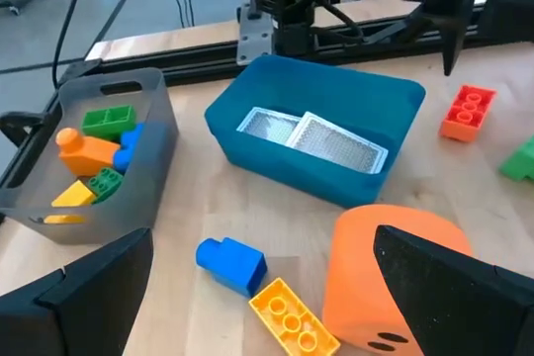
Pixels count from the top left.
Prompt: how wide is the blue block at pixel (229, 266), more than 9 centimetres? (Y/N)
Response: N.

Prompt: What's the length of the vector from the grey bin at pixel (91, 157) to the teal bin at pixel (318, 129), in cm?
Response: About 25.7 centimetres.

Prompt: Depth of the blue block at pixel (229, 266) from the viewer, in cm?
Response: About 26.1 centimetres.

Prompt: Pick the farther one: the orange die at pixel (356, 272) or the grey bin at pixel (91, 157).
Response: The grey bin.

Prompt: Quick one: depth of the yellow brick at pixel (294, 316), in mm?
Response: About 237 millimetres.

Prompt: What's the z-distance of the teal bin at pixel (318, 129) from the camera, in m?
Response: About 0.323 metres.

